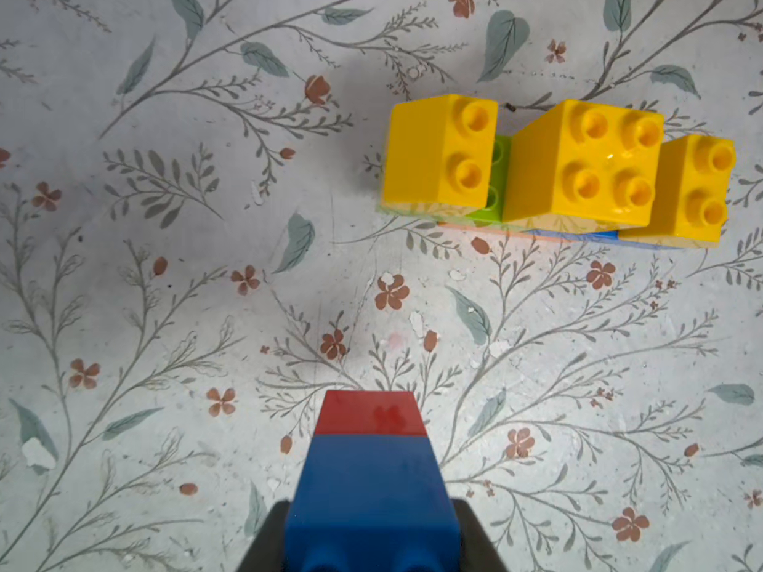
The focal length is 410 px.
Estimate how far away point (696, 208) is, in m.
0.128
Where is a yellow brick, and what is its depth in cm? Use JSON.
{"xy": [587, 151], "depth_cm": 12.4}
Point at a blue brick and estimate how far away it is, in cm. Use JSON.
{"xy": [373, 535], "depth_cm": 7.2}
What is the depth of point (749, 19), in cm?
19.1
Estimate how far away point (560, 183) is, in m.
0.125
